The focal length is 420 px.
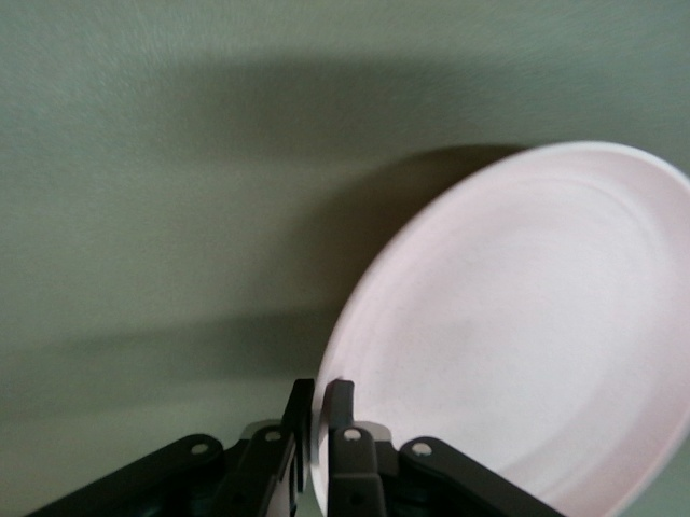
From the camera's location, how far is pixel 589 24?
6.06 inches

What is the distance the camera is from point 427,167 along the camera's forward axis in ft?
0.537

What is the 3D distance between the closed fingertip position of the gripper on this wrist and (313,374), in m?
0.029

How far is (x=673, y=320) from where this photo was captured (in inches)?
7.86

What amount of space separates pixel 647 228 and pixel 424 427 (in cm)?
13.3

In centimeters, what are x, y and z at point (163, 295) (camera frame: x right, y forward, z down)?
(-7.3, 16.4, 1.3)

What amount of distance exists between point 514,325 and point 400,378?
5.8 centimetres

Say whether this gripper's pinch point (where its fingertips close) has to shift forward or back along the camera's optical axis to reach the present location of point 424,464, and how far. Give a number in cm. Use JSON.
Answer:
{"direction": "back", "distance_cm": 5.9}

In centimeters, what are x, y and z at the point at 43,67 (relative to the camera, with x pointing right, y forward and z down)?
(-9.5, 12.9, -6.1)

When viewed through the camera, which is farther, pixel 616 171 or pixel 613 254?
pixel 613 254

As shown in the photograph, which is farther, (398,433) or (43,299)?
(398,433)

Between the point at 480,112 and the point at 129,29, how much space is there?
123mm

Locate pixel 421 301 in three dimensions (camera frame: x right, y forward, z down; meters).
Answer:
(0.030, 0.172, 0.016)

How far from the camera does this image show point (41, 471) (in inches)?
7.25

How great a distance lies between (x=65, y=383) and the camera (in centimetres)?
17.1

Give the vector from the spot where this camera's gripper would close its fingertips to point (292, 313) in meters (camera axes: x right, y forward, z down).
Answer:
(-0.013, 0.013, -0.041)

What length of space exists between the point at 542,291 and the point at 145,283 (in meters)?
0.168

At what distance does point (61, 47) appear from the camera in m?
0.128

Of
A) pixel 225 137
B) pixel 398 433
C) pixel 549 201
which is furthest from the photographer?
pixel 398 433

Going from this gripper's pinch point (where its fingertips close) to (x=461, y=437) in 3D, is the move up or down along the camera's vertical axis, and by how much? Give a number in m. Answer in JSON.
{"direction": "down", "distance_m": 0.024}

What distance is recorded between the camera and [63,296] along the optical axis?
15.7 centimetres

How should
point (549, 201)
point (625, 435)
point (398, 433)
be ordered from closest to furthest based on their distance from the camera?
point (549, 201) < point (398, 433) < point (625, 435)

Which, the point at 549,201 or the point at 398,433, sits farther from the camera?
the point at 398,433

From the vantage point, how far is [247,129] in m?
0.147

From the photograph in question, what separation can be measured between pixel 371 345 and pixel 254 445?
0.068 m

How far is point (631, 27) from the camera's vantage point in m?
0.157

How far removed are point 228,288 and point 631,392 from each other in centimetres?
20.5
